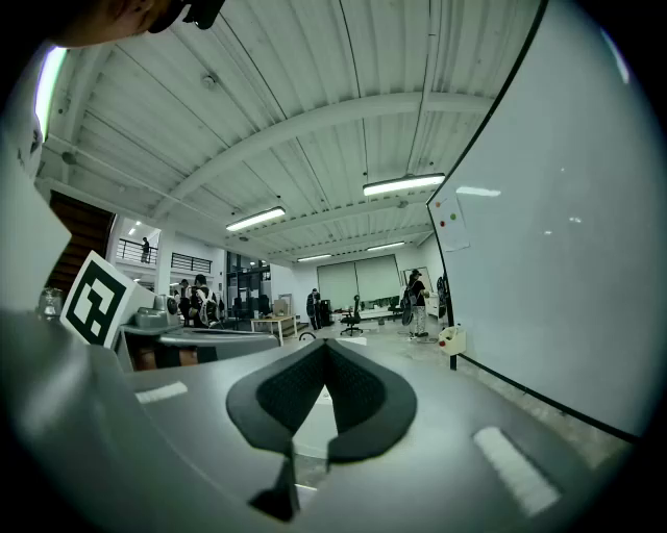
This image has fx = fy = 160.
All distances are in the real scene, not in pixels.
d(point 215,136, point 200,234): 2.5 metres
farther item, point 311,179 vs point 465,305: point 311,179
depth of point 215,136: 1.2 metres
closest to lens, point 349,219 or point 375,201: point 375,201
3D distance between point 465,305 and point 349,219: 3.2 metres
